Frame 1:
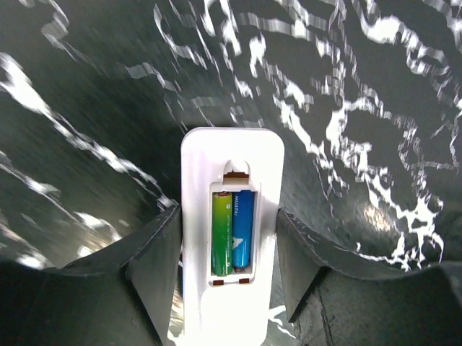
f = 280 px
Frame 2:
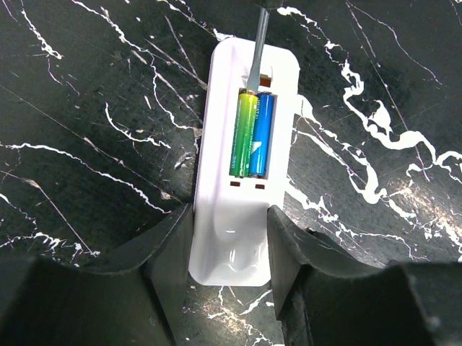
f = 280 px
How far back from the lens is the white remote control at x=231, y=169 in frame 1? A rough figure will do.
13 centimeters

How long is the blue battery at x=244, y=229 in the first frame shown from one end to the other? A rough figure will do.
4 centimeters

